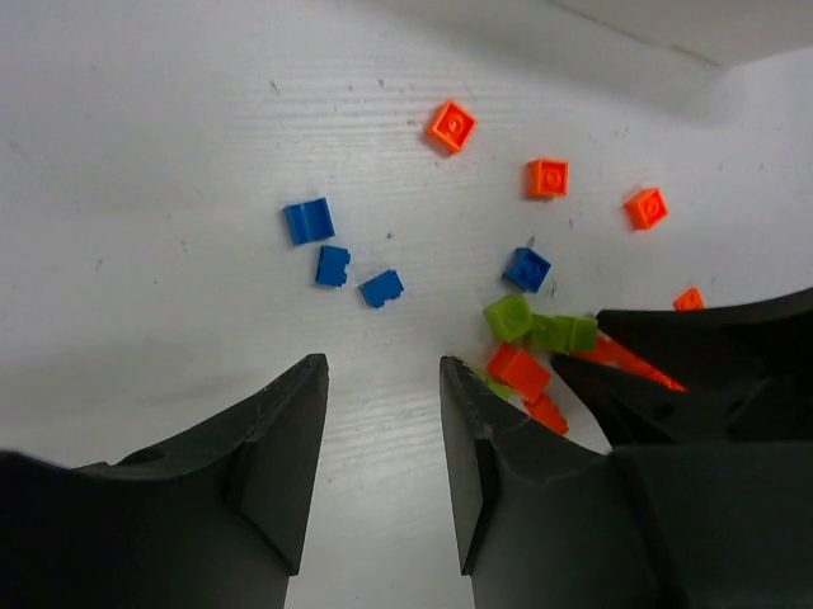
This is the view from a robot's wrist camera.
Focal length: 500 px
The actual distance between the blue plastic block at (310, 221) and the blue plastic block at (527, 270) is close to 4.0 inches.
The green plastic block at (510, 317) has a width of 0.8 inches.
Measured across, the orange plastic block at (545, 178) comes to 0.7 inches.
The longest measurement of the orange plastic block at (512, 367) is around 1.1 inches.
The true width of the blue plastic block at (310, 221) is 0.6 inches.
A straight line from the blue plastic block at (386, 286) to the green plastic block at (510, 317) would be 2.3 inches long.
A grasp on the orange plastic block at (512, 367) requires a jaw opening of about 0.6 inches.
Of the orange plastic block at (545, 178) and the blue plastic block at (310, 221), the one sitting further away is the orange plastic block.
